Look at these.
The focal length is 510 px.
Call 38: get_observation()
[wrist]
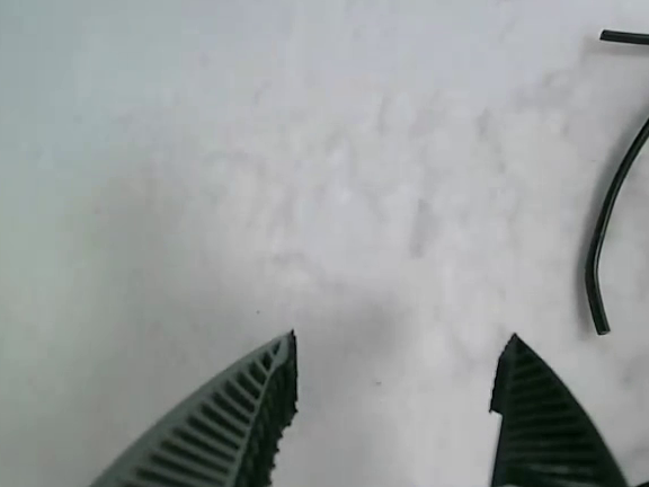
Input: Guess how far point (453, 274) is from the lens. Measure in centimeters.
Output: Around 15.8 cm.
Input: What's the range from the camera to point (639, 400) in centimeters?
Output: Looks like 14.3 cm.
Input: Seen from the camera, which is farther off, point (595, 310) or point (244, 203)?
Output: Point (244, 203) sits farther back.
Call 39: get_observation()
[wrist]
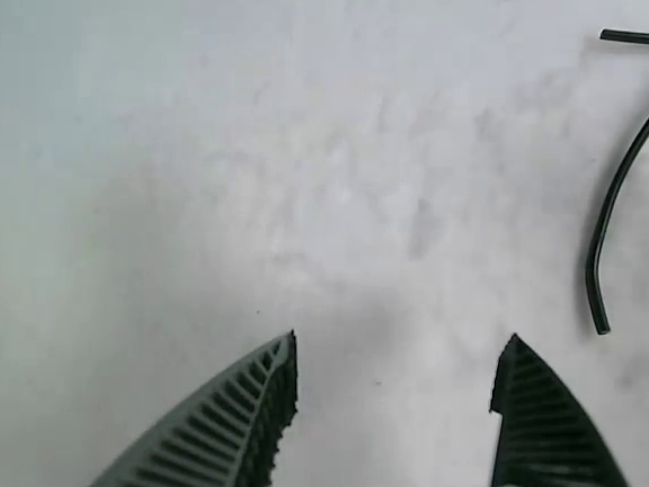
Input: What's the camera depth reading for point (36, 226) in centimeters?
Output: Close to 18.2 cm.
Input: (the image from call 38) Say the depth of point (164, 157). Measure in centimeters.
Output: I'd estimate 18.2 cm.
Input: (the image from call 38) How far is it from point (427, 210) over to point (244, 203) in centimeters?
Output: ~6.1 cm
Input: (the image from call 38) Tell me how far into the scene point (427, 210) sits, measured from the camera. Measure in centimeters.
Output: Around 16.4 cm.
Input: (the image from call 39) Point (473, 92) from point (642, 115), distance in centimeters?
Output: Estimated: 5.2 cm.
